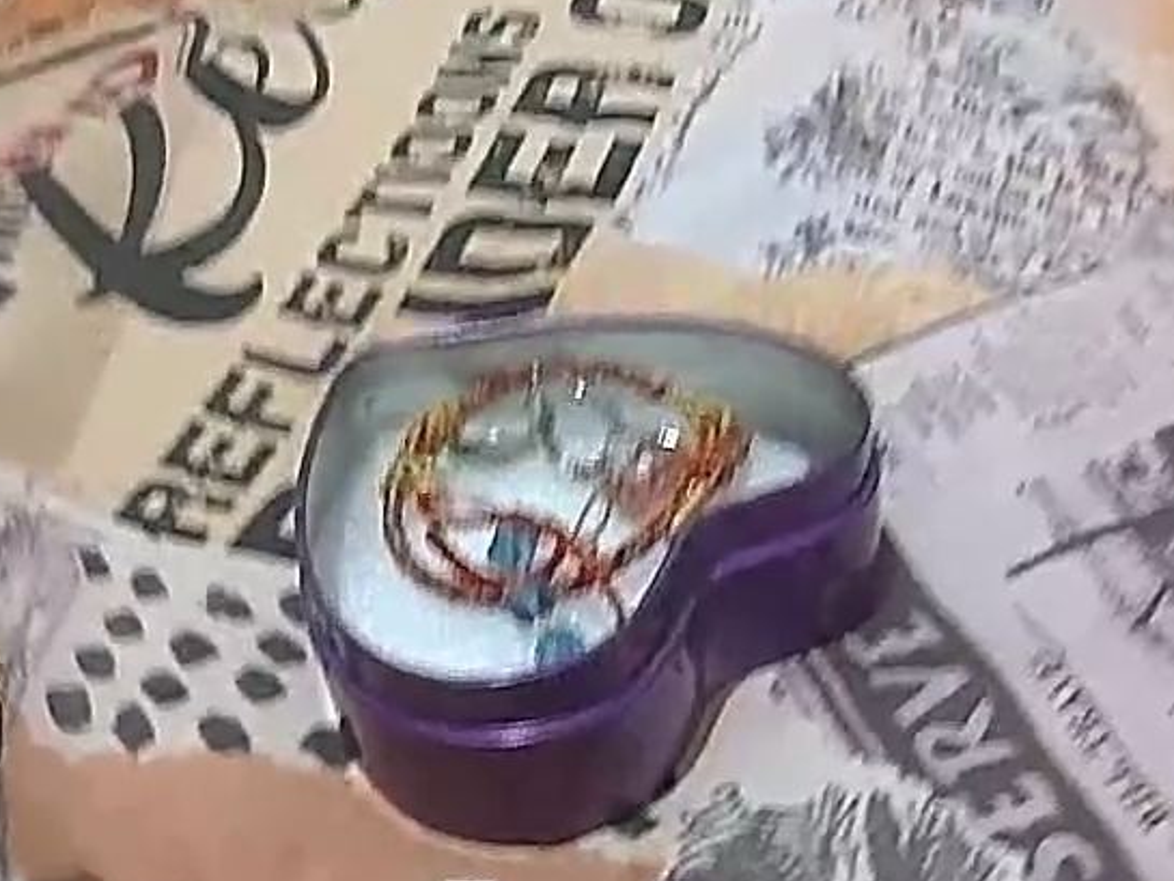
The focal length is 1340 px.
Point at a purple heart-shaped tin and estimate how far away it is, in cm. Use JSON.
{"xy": [483, 742], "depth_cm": 18.5}
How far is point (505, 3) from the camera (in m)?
0.380
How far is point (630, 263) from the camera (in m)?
0.301
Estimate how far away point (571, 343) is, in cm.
24.7
